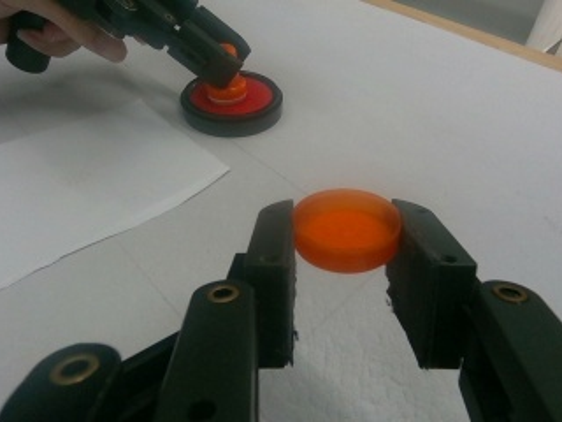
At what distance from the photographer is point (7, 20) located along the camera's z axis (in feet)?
0.80

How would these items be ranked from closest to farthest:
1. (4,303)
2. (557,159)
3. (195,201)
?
1. (4,303)
2. (195,201)
3. (557,159)

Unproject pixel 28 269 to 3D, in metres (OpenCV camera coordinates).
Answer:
(-0.111, 0.026, 0.176)

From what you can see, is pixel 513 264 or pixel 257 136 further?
pixel 257 136

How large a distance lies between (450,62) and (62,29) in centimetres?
30.5

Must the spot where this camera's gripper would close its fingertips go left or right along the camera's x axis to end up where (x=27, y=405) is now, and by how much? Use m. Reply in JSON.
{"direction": "left", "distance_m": 0.049}

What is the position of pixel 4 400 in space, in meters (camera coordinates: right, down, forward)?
(-0.095, 0.065, 0.139)

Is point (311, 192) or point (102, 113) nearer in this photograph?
point (311, 192)

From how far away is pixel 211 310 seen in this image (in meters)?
0.07

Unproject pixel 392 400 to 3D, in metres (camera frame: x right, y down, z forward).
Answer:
(0.041, 0.069, 0.136)

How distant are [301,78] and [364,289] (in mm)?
200

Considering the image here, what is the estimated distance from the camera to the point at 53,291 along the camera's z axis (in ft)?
0.55

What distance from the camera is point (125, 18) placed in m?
0.21

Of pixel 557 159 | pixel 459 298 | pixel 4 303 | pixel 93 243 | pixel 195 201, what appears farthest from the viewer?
pixel 557 159

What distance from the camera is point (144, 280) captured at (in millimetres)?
173

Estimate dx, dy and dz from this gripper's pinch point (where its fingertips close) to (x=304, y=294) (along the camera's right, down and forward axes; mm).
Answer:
(-6, 30, 56)

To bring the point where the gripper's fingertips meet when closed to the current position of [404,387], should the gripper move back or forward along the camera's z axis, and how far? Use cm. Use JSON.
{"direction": "forward", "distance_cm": 2.8}

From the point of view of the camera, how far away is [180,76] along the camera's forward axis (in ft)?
1.00

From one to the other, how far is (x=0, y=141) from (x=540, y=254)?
311mm

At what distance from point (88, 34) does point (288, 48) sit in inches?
7.03

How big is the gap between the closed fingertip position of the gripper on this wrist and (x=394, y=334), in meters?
0.07

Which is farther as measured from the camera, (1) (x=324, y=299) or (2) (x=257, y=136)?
(2) (x=257, y=136)

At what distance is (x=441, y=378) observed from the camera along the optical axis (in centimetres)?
14.1

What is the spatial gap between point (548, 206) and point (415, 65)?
18.1cm

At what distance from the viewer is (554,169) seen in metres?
0.23

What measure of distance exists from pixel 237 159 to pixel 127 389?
182mm

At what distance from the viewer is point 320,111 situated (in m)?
0.27
